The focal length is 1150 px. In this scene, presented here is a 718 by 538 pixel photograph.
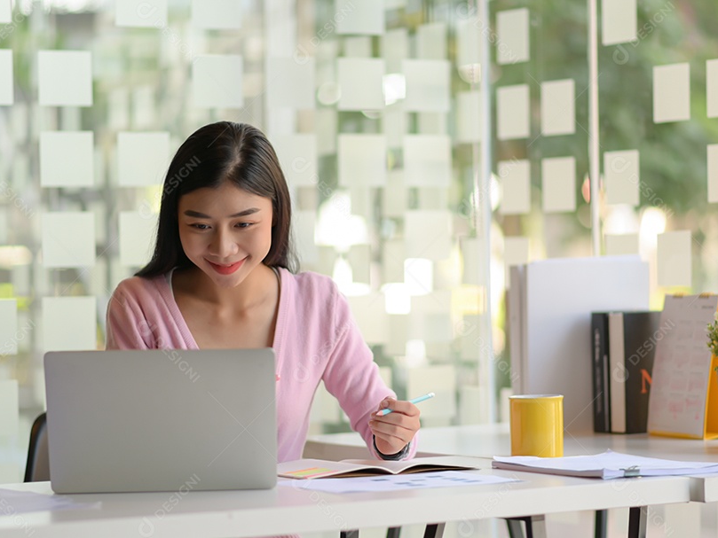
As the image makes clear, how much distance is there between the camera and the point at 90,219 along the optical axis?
3.23 meters

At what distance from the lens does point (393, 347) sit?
3721 mm

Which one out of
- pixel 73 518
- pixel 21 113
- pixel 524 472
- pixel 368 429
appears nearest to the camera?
pixel 73 518

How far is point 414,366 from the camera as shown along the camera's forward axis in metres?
3.75

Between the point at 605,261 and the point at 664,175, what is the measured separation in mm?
733

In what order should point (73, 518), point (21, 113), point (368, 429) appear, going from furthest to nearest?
point (21, 113), point (368, 429), point (73, 518)

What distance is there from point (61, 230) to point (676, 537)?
186 cm

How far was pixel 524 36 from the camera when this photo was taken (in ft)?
12.3

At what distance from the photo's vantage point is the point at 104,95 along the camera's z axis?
3.26 metres

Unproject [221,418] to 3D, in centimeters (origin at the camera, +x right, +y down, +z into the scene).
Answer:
(-17, 19, 145)

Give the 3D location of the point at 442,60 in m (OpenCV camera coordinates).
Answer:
(0.28, -0.70, 3.85)

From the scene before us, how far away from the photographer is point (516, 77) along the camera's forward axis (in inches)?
149

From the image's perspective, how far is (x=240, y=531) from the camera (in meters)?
1.30

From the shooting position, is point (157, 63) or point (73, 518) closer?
point (73, 518)

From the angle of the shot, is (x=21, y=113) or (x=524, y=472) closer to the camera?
(x=524, y=472)

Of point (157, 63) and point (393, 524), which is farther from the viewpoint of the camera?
point (157, 63)

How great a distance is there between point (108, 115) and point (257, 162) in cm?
136

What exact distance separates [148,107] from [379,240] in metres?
0.85

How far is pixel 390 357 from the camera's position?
12.2 ft

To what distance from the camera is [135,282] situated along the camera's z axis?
2.12 m

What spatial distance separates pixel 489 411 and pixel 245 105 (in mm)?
1313

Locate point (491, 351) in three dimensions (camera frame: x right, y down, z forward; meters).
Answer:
(0.45, 0.28, 3.90)

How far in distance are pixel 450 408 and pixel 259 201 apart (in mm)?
1945
